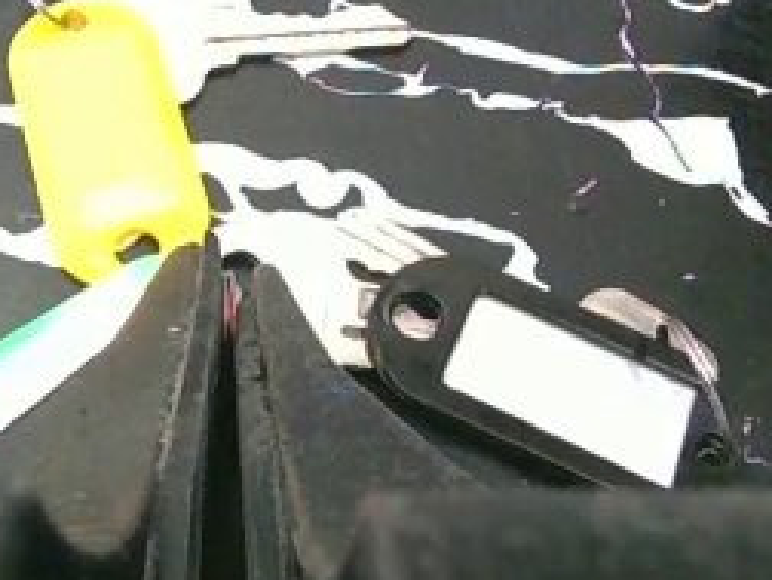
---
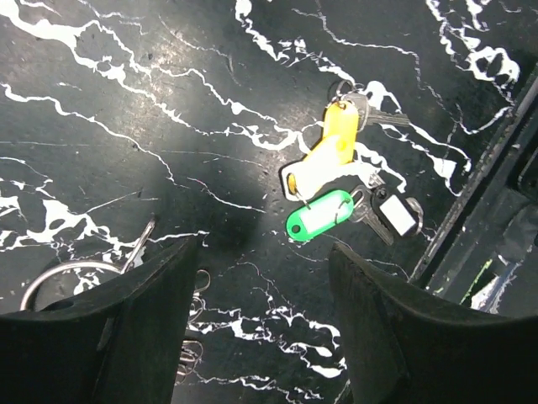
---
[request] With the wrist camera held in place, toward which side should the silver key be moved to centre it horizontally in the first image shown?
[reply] Right
